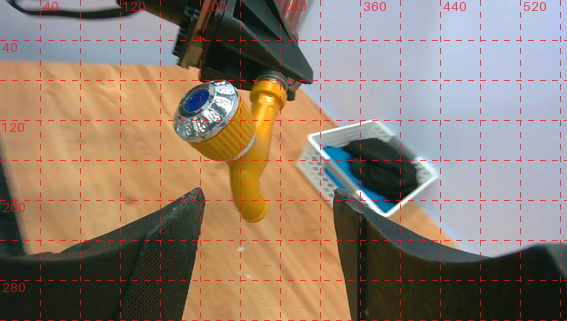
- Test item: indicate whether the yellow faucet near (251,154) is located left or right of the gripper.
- left
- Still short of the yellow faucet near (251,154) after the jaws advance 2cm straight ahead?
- yes
